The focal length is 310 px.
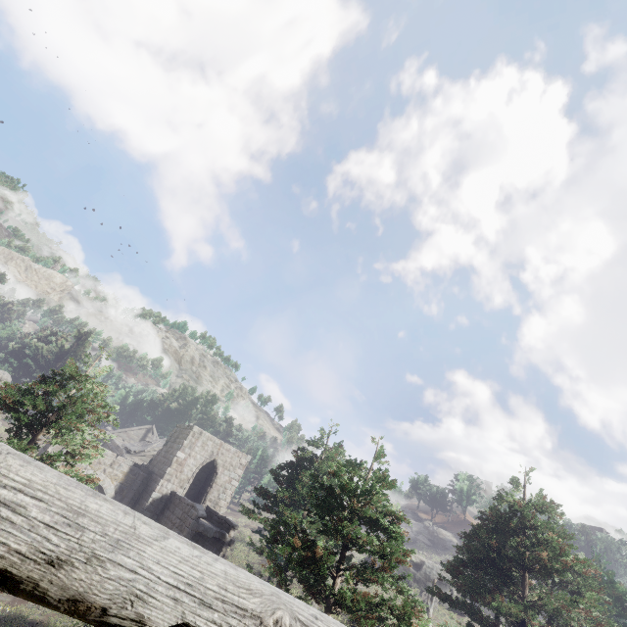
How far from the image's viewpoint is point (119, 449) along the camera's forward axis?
3309 centimetres

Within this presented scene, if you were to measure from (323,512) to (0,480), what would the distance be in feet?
38.7

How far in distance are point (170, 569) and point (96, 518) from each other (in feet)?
1.53

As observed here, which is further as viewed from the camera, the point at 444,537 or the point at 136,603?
the point at 444,537

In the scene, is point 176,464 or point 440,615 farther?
point 440,615

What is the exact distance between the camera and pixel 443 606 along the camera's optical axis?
37156 mm

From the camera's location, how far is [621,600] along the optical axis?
21.6m

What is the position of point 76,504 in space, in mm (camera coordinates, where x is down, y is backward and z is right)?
(922, -1517, -1145)

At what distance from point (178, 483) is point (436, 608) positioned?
31924mm

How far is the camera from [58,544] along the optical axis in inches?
54.8

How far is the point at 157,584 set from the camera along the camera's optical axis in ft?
5.11

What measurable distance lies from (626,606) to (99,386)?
117 ft

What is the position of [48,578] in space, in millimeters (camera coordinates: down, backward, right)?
(1135, -1343, -1135)

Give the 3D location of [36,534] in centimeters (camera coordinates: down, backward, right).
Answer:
(96, -136, -120)

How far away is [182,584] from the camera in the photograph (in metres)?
1.62

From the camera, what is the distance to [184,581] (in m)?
1.64

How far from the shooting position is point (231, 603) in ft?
5.67

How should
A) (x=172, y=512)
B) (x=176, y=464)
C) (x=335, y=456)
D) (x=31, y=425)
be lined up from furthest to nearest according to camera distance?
(x=176, y=464) > (x=172, y=512) > (x=335, y=456) > (x=31, y=425)

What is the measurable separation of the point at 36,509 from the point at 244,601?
1196 millimetres

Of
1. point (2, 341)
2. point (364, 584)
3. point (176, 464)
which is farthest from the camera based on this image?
point (2, 341)

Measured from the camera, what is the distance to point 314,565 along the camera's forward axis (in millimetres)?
9344

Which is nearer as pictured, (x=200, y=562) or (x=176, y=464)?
(x=200, y=562)

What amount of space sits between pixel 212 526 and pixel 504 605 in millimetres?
16715
